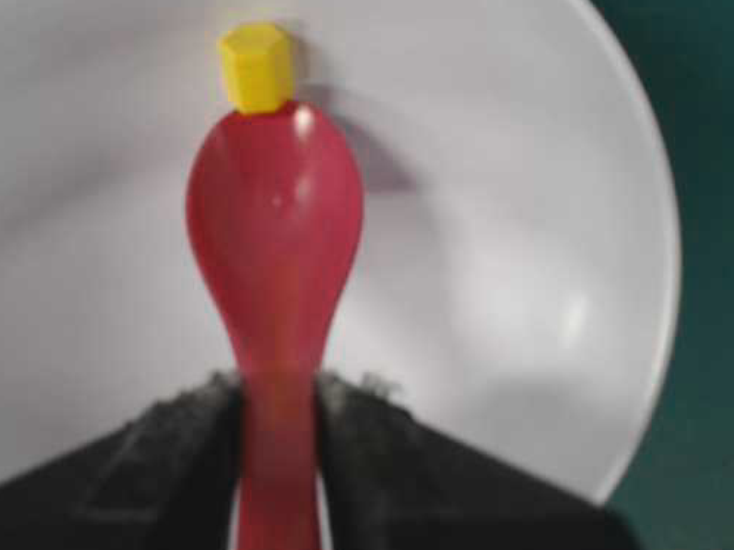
depth reading for the small yellow hexagonal prism block near column 256, row 68: 7 inches
deeper object, the pink-red spoon near column 274, row 263 vs the white bowl near column 521, row 278: The white bowl
